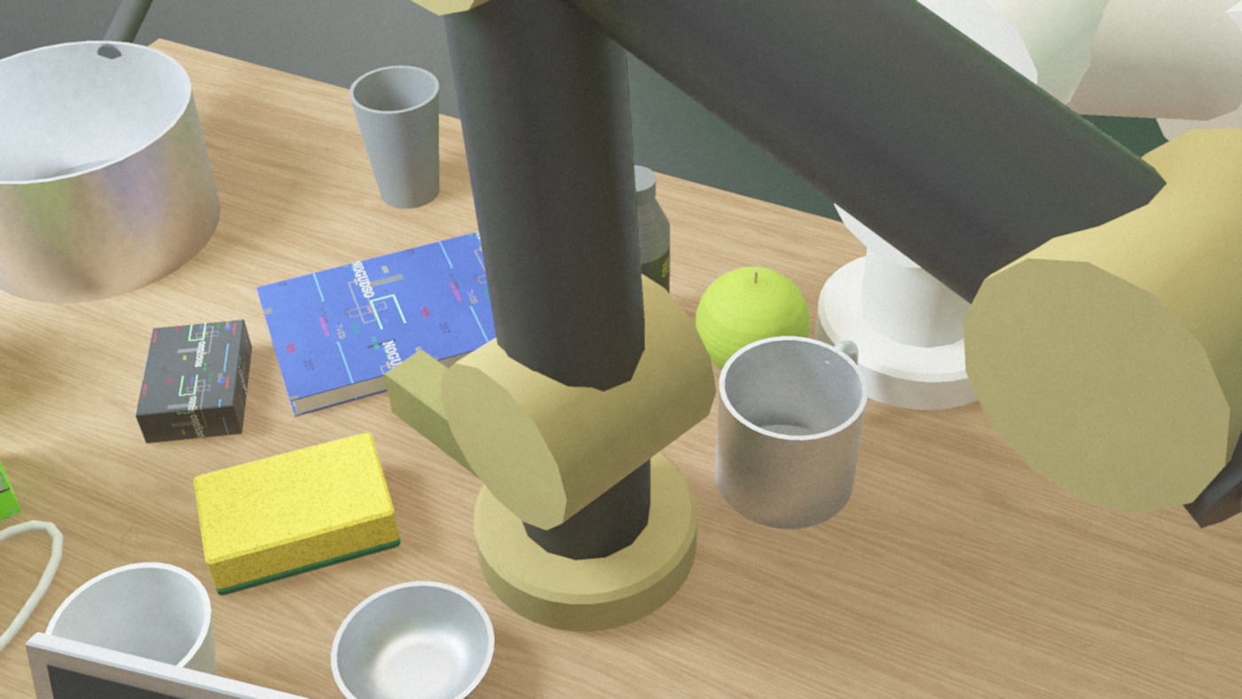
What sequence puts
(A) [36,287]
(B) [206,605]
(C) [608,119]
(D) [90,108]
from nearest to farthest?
(C) [608,119]
(B) [206,605]
(A) [36,287]
(D) [90,108]

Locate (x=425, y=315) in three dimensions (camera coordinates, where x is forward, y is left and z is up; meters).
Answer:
(0.968, 0.145, 0.025)

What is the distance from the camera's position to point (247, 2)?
274.6cm

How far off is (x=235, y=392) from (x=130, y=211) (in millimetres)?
187

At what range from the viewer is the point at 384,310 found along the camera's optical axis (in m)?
0.973

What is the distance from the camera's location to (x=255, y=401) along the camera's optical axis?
92.8 centimetres

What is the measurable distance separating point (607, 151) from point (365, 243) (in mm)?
498

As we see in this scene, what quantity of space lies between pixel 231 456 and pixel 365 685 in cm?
22.1

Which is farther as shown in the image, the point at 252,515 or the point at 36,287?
the point at 36,287

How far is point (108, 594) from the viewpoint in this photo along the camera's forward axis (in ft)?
2.368

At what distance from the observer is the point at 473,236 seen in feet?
3.399

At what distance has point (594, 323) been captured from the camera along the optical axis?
0.657m

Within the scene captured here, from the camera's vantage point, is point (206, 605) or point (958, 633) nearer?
point (206, 605)

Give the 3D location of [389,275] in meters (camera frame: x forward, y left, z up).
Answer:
(1.002, 0.177, 0.057)

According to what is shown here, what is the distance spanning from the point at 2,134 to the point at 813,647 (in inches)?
30.76

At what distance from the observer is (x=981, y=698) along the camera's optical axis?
0.742 m

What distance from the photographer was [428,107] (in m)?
1.030
